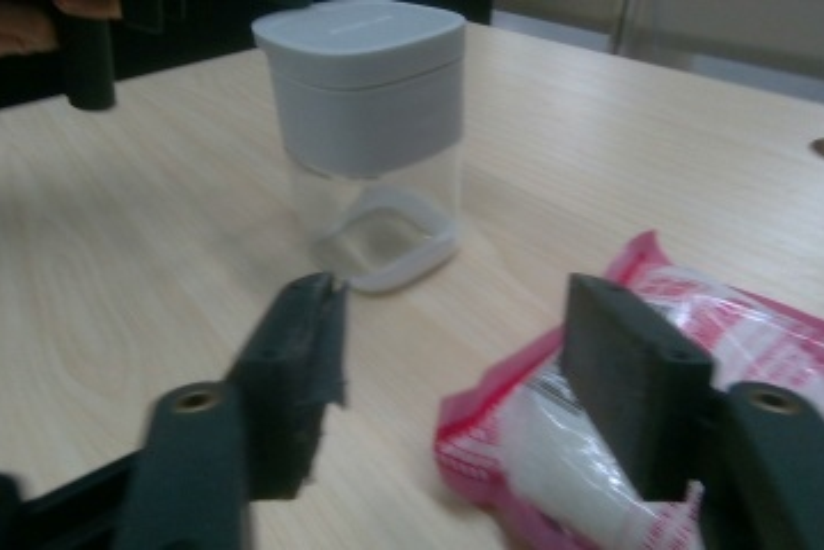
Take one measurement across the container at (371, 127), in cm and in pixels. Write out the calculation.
True size ≈ 7.8 cm
Opposite edges: (284, 146), (461, 146)
Apparent size = 461 - 284 = 177 px
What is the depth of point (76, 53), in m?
0.266
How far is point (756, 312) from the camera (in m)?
0.170
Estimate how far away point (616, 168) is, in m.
0.335
